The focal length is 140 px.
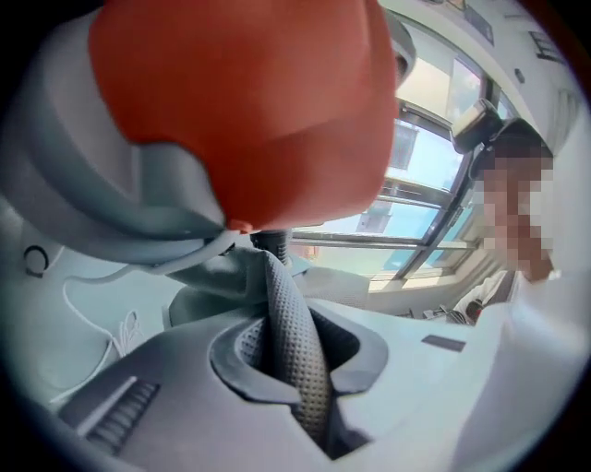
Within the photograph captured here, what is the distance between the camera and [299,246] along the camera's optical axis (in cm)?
192.0

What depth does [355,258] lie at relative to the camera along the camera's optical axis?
202.7cm

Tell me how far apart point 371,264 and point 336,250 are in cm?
73.3

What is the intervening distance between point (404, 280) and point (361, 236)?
162.3 centimetres

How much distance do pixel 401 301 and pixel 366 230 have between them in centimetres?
226.2

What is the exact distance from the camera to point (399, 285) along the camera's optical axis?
85.47 inches

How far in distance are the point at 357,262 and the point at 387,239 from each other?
601 millimetres

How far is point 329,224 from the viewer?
1626 mm

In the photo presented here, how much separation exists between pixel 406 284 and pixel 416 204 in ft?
5.735

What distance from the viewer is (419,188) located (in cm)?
119.4

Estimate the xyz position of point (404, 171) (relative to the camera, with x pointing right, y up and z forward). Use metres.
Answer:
(1.116, 0.643, 1.116)

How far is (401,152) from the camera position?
101.2cm

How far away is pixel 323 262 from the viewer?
7.015 feet

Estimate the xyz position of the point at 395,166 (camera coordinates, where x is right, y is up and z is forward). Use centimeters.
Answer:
(99.0, 66.8, 110.5)

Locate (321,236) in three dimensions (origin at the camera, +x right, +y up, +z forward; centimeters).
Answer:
(34.8, -2.5, 173.2)

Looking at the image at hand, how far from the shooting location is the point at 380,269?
218.5cm

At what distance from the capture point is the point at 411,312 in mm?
2758
